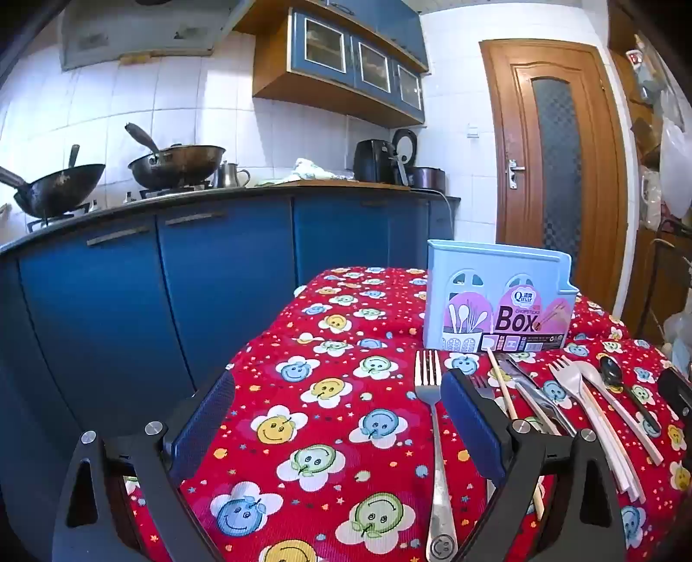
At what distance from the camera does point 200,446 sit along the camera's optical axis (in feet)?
0.23

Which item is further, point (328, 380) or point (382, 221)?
point (382, 221)

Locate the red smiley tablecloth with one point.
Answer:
(329,389)

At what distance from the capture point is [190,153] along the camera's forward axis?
59.6 cm

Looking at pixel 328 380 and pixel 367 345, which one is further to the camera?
pixel 367 345

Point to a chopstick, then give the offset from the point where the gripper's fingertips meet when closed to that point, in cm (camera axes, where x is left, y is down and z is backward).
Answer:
(502,385), offset (-13.9, 4.1, -5.8)

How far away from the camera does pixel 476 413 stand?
0.08 metres

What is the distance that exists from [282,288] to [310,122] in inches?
40.57

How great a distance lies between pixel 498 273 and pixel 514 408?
129 millimetres

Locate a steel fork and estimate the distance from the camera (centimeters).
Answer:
(433, 432), 16.2 centimeters

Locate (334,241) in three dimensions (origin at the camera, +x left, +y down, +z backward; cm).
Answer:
(1.7, -18.3, -88.0)

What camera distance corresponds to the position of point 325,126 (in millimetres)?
1304

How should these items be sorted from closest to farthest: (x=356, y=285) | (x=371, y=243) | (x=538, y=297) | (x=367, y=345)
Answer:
(x=538, y=297) → (x=367, y=345) → (x=356, y=285) → (x=371, y=243)

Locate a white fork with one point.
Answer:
(575, 389)

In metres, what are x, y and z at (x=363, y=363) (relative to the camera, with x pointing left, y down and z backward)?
(-0.022, 0.064, -0.248)

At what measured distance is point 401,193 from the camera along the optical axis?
3.578 ft

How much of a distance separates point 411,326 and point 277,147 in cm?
119.7

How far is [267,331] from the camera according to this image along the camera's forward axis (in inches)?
12.29

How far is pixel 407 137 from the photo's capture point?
1.50 metres

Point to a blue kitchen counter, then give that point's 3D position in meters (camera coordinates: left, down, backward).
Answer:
(173, 268), at (0.387, -0.064, -0.533)

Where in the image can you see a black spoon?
(614, 376)

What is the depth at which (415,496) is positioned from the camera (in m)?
0.12

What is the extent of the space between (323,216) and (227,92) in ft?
2.71
